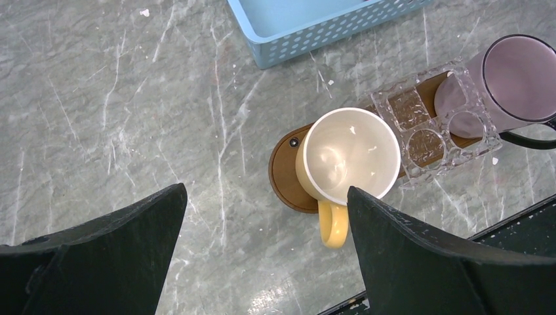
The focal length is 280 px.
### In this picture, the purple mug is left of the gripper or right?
Right

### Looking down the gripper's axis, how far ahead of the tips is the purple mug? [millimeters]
193 mm

